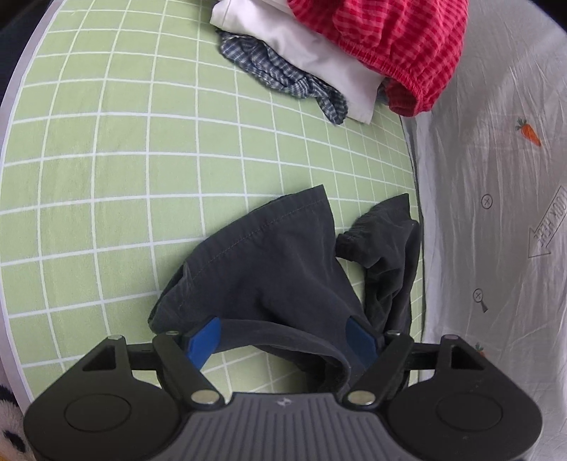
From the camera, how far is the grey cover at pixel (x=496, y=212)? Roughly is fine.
0.39 m
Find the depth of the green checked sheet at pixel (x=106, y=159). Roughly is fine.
0.16 m
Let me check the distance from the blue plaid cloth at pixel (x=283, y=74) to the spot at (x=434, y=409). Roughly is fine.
0.36 m
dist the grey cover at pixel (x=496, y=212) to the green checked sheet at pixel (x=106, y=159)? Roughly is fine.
0.61 m
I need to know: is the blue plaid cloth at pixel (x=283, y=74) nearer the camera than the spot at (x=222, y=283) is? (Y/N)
N
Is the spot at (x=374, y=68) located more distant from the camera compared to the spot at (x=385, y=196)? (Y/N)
N
